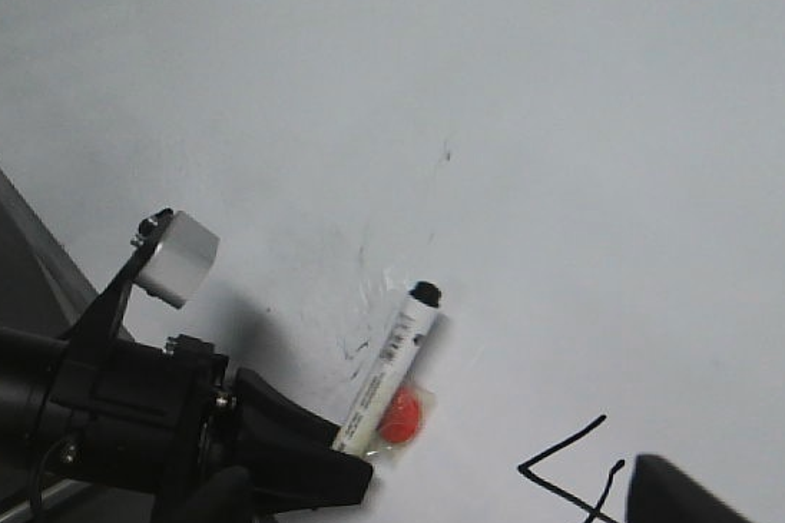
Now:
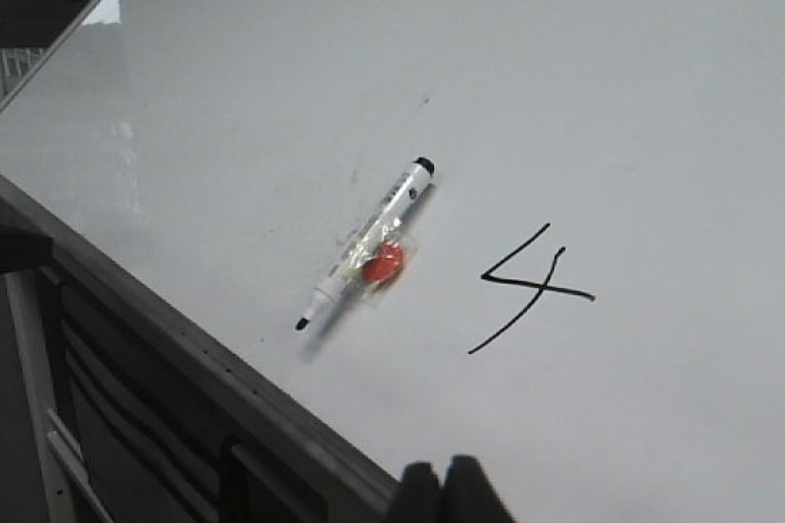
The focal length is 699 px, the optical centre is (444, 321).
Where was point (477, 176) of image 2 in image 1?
[514, 307]
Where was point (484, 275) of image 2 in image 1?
[522, 468]
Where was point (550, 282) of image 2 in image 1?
[604, 509]
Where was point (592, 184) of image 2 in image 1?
[664, 370]
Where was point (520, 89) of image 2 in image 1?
[573, 172]
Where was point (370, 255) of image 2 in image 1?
[384, 410]
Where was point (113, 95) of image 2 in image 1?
[67, 29]
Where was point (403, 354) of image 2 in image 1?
out of view
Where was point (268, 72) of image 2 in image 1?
[246, 43]
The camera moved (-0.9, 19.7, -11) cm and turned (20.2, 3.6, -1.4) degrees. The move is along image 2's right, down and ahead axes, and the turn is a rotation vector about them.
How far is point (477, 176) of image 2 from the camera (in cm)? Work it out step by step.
In image 1: (514, 307)
Lens distortion: small
Without the rotation = (514, 307) rotated by (-20.2, -3.6, 1.4) degrees = (469, 563)
Disparity in y = 563 - 176 = 387 px
Pixels from centre = 563 - 321 = 242 px
Depth = (focal length * move down - pixels from centre * move ahead) / disparity = (699 * 19.7 - 242 * (-11)) / 387 = (13770.3 - (-2662)) / 387 = 16432.3 / 387 = 42.5 cm
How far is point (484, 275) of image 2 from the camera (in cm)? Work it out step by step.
In image 1: (522, 468)
Lens distortion: small
Without the rotation = (522, 468) rotated by (-20.2, -3.6, 1.4) degrees = (478, 759)
Disparity in y = 759 - 275 = 484 px
Pixels from centre = 759 - 321 = 438 px
Depth = (focal length * move down - pixels from centre * move ahead) / disparity = (699 * 19.7 - 438 * (-11)) / 484 = (13770.3 - (-4818)) / 484 = 18588.3 / 484 = 38.4 cm
